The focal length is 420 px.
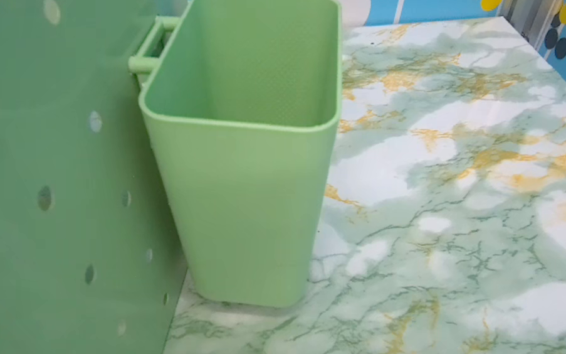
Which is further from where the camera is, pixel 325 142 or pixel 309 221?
pixel 309 221

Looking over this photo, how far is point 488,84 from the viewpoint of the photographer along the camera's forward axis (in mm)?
366

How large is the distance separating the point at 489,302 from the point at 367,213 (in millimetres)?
77

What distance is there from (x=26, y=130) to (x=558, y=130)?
1.123 feet

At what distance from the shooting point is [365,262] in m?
0.227

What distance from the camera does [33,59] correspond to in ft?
0.317

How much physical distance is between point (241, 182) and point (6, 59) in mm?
73

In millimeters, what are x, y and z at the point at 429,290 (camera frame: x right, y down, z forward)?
(74, 55, 217)

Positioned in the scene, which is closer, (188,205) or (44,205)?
(44,205)

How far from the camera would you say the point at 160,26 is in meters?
0.165

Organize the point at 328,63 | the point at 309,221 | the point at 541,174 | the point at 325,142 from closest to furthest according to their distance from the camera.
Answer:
the point at 325,142 → the point at 309,221 → the point at 328,63 → the point at 541,174

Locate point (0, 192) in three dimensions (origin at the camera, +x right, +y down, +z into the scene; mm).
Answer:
(-59, 3, 84)

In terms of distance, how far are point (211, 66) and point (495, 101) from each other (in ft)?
0.800

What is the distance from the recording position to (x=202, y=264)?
0.571 feet

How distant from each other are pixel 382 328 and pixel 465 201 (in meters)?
0.105

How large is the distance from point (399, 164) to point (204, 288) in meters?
0.160

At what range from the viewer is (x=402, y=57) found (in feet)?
1.304

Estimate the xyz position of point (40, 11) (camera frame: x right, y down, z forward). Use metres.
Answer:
(-0.057, -0.036, 0.100)

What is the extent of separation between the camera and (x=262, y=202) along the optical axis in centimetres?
14.6

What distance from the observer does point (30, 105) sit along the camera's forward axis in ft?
0.311

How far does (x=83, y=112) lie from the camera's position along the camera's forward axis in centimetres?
11.7

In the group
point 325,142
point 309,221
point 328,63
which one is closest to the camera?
point 325,142
